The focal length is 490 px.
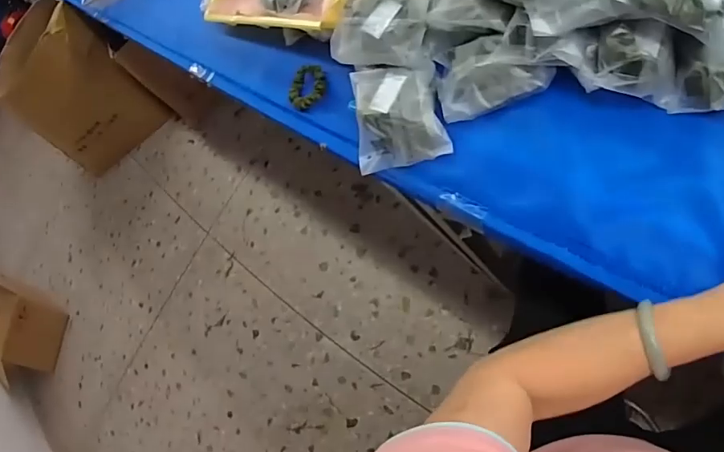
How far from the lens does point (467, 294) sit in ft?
4.03

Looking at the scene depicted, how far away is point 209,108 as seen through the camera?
197.9cm

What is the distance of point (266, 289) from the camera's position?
5.056ft

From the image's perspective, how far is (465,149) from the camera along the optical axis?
1.711ft

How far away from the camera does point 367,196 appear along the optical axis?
146.6 cm

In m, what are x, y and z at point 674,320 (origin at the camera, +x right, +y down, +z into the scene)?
(0.236, 0.084, 0.323)

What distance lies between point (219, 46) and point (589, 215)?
0.70 meters

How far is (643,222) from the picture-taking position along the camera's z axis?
16.19 inches

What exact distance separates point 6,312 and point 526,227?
7.037ft

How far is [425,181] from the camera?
0.54 metres

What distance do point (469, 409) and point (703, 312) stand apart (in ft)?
0.64

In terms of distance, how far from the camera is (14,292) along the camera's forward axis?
1695mm

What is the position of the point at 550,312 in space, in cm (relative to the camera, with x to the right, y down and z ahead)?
(25.2, 12.5, 63.2)

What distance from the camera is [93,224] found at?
217.2cm

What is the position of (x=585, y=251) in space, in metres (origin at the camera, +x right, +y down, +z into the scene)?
(0.209, 0.030, 0.432)
